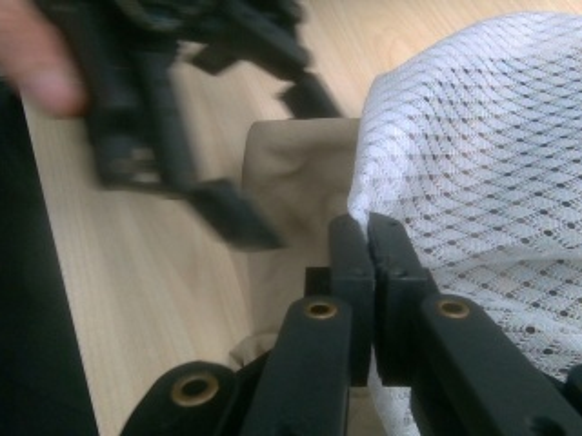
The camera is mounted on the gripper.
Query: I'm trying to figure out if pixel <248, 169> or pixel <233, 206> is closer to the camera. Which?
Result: pixel <233, 206>
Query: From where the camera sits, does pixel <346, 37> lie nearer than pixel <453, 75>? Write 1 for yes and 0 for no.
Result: 0
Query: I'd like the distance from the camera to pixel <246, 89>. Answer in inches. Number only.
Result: 10.8
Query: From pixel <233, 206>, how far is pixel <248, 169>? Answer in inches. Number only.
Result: 3.2
